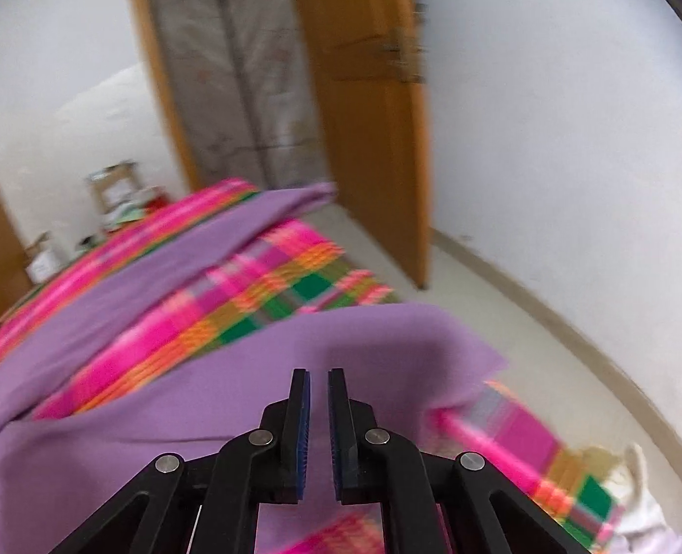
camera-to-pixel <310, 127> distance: 1713 millimeters
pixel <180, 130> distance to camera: 1136 millimeters
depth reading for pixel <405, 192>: 1092 millimeters
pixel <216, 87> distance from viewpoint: 1315 millimeters
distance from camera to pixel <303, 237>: 348 millimeters
